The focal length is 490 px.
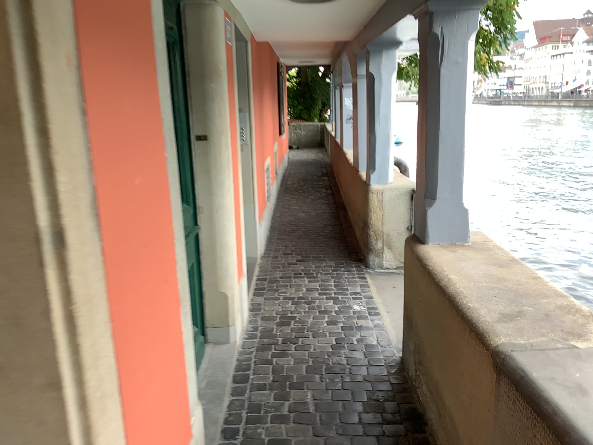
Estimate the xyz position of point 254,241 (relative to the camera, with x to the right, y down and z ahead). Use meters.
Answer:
(-0.35, 0.17, 4.64)

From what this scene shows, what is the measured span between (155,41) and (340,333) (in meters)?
2.27

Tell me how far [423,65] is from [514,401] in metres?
1.65

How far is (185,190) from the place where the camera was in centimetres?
179

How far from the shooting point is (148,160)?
4.18 feet

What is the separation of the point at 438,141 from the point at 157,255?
5.14ft

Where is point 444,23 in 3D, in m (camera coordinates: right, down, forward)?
(0.71, -0.92, 2.27)

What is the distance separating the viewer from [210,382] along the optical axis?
2.49 m

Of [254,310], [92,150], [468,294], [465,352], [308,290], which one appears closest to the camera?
[92,150]

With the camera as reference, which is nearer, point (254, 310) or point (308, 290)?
point (254, 310)

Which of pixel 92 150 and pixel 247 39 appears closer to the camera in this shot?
pixel 92 150

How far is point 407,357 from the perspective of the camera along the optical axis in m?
2.67

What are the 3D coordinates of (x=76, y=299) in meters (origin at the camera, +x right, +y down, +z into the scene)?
(-0.38, 0.14, 0.88)

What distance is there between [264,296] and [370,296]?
0.82 metres

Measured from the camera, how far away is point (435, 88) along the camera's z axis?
2.34 meters

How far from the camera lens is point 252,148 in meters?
4.28

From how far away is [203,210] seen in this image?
9.35ft

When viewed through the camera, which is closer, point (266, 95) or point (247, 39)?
point (247, 39)

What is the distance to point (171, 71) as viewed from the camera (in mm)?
2246

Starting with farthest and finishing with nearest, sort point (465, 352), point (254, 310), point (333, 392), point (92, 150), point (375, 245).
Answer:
1. point (375, 245)
2. point (254, 310)
3. point (333, 392)
4. point (465, 352)
5. point (92, 150)

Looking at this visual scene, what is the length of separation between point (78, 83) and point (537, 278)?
5.92 feet

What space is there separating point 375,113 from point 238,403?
2705mm

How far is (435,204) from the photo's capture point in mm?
2436
